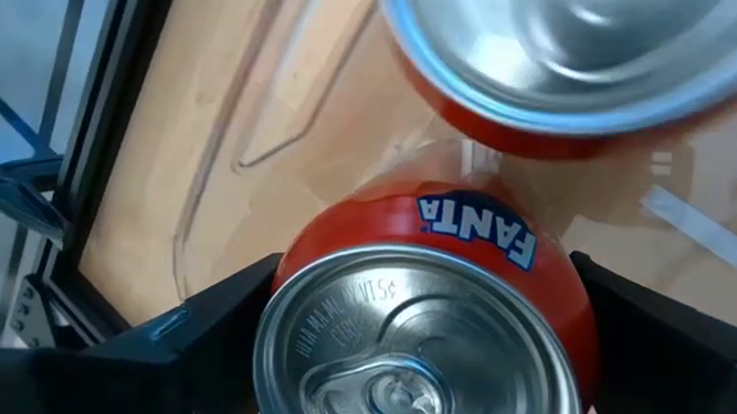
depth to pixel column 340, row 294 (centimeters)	7
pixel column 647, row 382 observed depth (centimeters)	7
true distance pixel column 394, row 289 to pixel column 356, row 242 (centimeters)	1
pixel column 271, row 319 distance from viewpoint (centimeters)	7
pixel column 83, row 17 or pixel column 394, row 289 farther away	pixel column 83, row 17
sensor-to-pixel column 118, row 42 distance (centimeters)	22
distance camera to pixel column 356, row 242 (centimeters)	7
